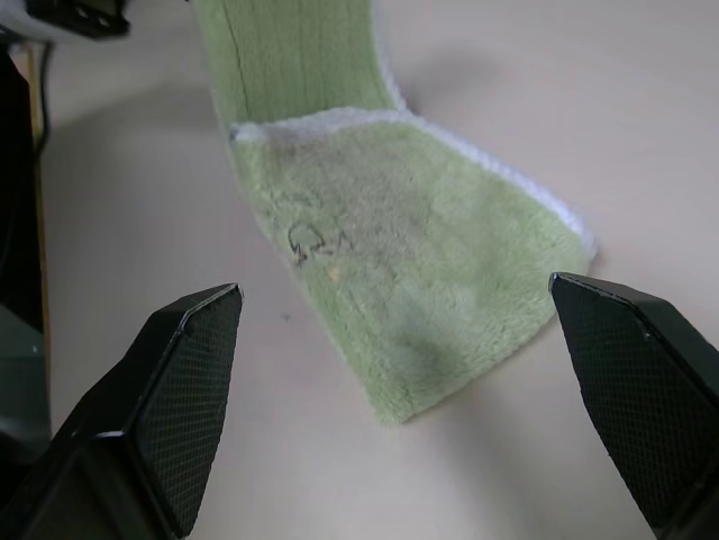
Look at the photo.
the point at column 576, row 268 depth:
19.5 cm
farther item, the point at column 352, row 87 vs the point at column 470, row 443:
the point at column 352, row 87
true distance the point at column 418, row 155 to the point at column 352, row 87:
5.7 cm
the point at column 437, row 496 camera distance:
15.7 cm
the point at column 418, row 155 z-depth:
23.9 cm
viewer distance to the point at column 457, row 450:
16.3 cm
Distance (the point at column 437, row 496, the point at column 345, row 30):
22.3 cm
